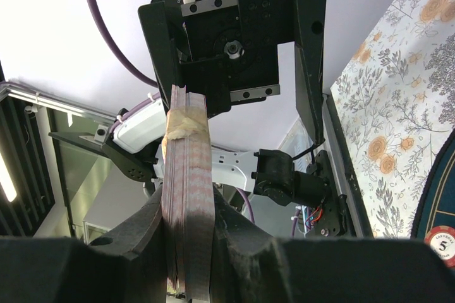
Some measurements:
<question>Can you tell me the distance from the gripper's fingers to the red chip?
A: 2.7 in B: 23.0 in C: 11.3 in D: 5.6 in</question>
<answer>C</answer>
